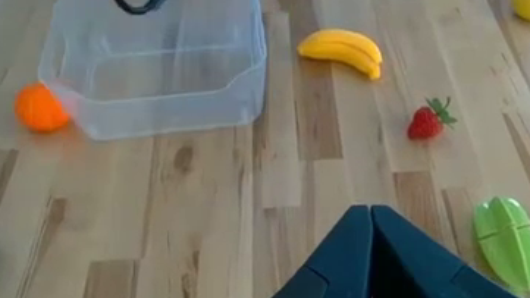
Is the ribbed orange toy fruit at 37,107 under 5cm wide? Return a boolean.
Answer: True
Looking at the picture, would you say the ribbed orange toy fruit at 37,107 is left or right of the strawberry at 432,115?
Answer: left
